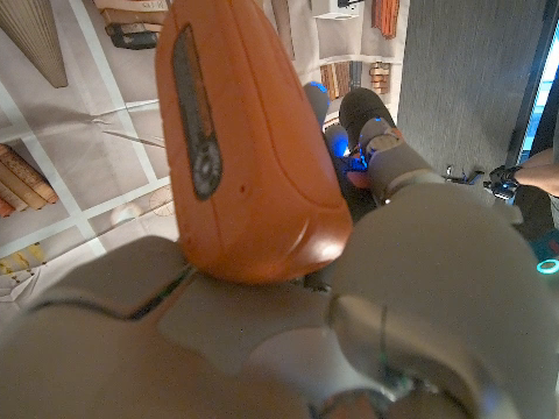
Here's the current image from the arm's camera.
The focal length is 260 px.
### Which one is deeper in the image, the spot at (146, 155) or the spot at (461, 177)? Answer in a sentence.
Of the spot at (461, 177) and the spot at (146, 155), the more remote from the camera is the spot at (461, 177).

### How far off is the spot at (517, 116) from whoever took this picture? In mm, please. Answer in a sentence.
In camera coordinates, the spot at (517, 116) has a depth of 1384 millimetres.

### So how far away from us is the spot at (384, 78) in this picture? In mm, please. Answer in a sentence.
The camera depth at the spot at (384, 78) is 979 millimetres.

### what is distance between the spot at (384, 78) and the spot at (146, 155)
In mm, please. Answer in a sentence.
The actual distance between the spot at (384, 78) and the spot at (146, 155) is close to 871 millimetres.

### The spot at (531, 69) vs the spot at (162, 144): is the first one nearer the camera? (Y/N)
N.

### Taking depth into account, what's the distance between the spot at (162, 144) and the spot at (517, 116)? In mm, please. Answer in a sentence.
The distance separating the spot at (162, 144) and the spot at (517, 116) is roughly 1844 millimetres.

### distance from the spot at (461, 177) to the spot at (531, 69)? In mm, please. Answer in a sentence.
The direct distance between the spot at (461, 177) and the spot at (531, 69) works out to 661 millimetres.

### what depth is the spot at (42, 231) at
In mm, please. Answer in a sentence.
In camera coordinates, the spot at (42, 231) has a depth of 510 millimetres.

